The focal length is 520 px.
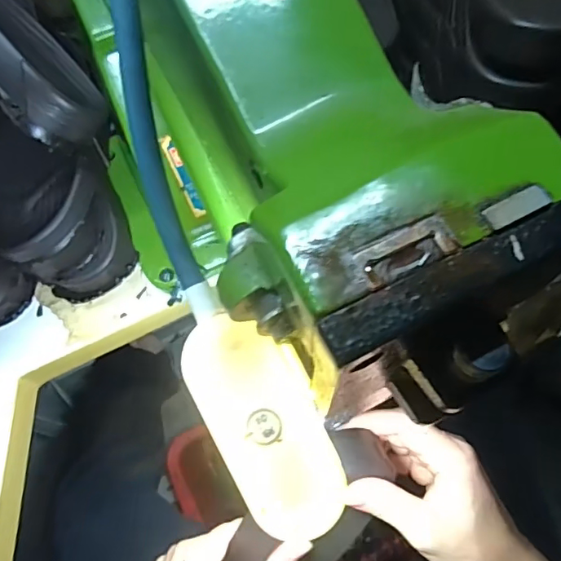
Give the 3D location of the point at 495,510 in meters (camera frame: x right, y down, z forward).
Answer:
(0.128, 0.137, 0.292)

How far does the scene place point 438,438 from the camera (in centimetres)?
30.4

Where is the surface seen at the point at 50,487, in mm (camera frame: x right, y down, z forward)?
(-394, 362, 909)

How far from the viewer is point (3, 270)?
0.456 meters

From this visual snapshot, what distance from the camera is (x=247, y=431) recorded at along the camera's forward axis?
17.1 cm

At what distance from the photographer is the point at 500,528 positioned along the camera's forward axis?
0.290 metres

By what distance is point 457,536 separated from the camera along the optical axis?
28.8 cm

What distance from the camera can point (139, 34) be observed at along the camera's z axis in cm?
16.0

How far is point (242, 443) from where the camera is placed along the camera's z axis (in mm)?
171

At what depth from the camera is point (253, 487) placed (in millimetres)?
171

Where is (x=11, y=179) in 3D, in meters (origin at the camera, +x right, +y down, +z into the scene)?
(-0.213, -0.078, 0.430)

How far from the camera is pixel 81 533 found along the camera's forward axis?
92.1 centimetres
